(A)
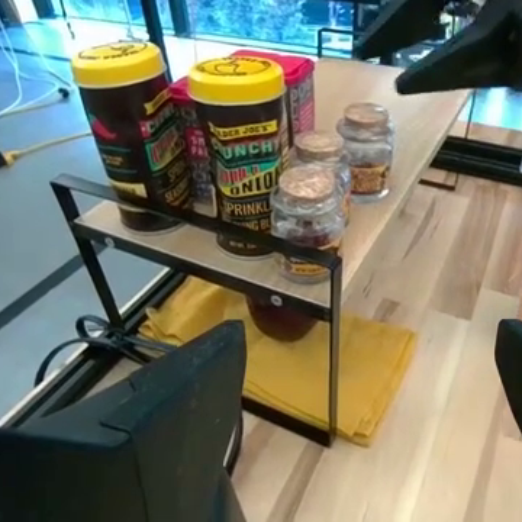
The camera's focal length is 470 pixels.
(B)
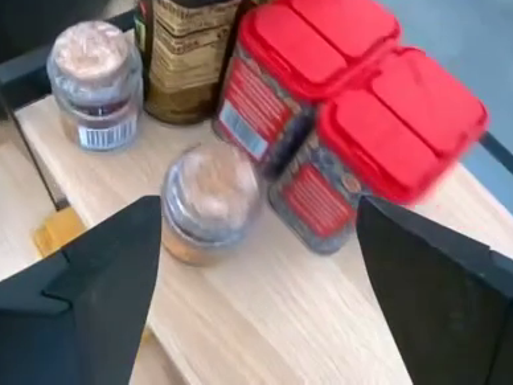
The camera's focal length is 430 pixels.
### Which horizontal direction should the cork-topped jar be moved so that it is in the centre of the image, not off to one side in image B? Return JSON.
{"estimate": "right"}

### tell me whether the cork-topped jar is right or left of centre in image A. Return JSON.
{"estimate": "right"}

